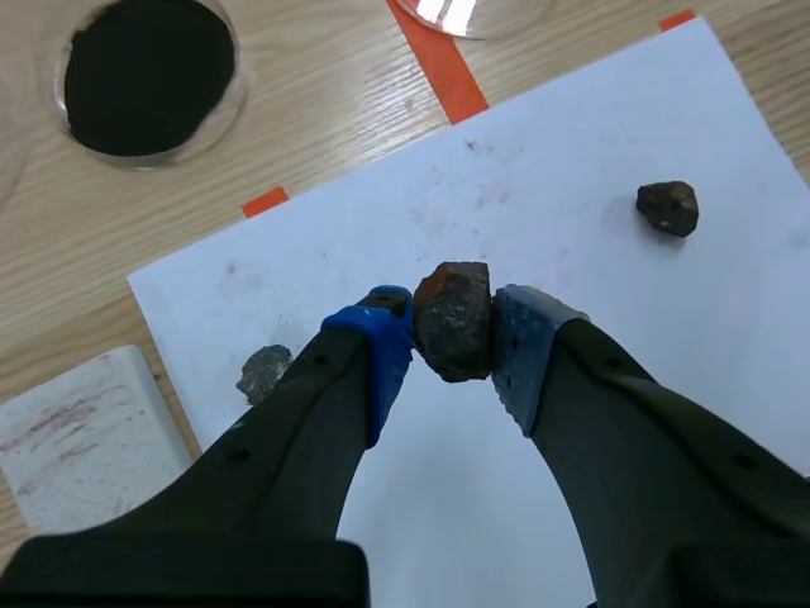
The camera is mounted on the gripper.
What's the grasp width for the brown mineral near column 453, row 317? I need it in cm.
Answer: 2.1 cm.
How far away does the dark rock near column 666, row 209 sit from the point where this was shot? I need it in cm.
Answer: 21.3 cm.
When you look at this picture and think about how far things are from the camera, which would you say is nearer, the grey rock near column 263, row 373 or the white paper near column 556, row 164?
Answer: The grey rock.
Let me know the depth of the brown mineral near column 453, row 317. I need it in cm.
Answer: 13.3 cm.
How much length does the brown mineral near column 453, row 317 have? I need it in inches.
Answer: 1.3 in.
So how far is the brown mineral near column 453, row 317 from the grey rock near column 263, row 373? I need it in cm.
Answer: 9.3 cm.
